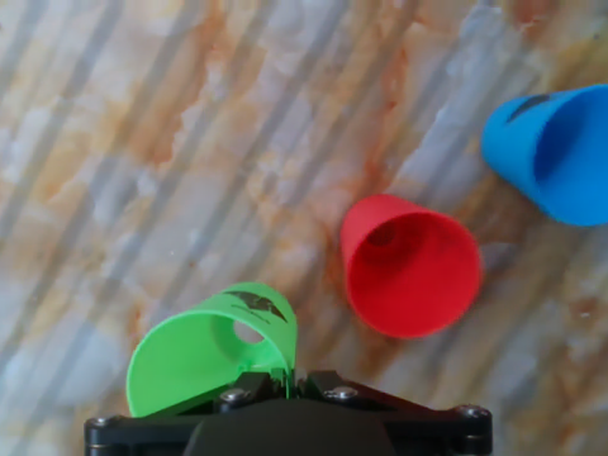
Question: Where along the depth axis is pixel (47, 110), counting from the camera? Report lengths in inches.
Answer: Approximately 16.4 in.

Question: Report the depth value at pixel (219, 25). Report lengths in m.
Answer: Roughly 0.406 m.

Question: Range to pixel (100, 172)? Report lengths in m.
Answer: Depth: 0.430 m.

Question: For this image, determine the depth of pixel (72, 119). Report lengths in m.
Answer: Maybe 0.419 m.

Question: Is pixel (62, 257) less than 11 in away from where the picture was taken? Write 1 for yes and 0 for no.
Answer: 0

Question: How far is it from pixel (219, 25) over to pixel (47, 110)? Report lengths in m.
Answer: The distance is about 0.140 m.

